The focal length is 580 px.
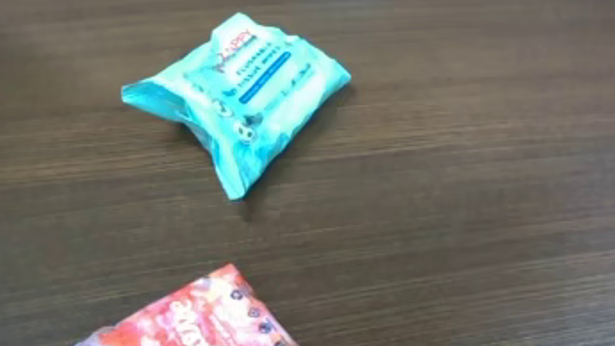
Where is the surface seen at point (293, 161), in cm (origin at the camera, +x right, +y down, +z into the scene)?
(-0.9, -0.6, 31.6)

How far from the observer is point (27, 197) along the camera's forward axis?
0.877 feet

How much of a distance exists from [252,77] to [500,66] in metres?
0.187

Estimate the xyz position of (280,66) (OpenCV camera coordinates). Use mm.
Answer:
(-16, -58, 324)

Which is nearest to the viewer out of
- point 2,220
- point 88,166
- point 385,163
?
point 2,220

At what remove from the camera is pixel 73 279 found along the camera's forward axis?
0.242 meters

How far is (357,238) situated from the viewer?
28.8 centimetres

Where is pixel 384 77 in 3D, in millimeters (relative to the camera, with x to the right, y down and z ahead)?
(47, -60, 383)

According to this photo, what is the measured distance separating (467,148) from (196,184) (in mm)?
158

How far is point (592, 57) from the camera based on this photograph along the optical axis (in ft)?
1.443

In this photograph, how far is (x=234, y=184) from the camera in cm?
28.0

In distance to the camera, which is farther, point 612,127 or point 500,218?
point 612,127

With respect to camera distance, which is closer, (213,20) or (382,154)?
(382,154)

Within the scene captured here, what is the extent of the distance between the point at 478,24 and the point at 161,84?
0.262 meters

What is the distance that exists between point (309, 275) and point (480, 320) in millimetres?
78

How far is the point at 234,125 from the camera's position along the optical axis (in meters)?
0.285

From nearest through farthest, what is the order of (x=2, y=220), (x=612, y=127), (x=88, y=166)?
(x=2, y=220) < (x=88, y=166) < (x=612, y=127)

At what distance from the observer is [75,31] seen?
0.364 m

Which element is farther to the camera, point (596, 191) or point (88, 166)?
point (596, 191)

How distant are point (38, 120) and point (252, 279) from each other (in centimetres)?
15.2

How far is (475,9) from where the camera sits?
46.1cm

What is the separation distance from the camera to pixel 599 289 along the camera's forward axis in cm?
29.3

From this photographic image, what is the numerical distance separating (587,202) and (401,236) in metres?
0.112
